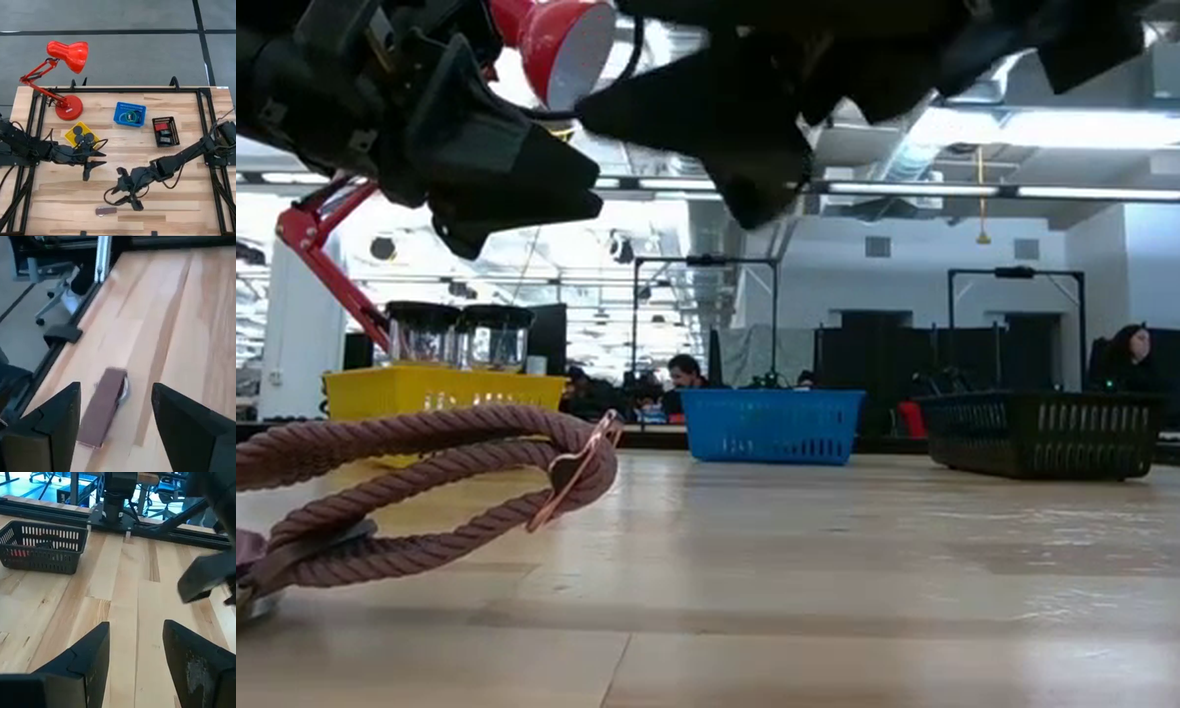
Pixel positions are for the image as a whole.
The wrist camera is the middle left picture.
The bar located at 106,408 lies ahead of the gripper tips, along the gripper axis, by 0.080 m.
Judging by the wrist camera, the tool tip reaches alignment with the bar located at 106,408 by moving down.
